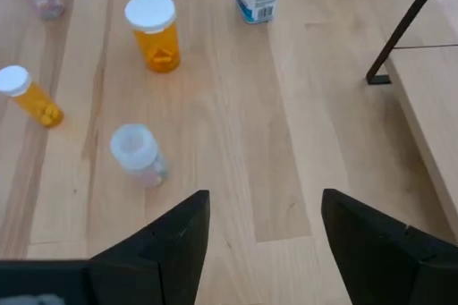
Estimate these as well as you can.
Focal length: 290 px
If a tape measure were stretched from the white cap at column 149, row 10 to the small orange bottle at column 12, row 82, which way would it unroll in the image, right or left? Left.
If you swept your gaze across the photo from one side edge to the other, which edge, right or left, should you start from to reach the white bottle at column 135, row 150 as early as possible? Left.
With pixel x growing to the right, is the x of the small orange bottle at column 12, row 82 minus the x of the white bottle at column 135, row 150 negative or positive? Negative.
To slide the white cap at column 149, row 10 away from the centre of the photo, which side of it should you push on, right or left? Right.
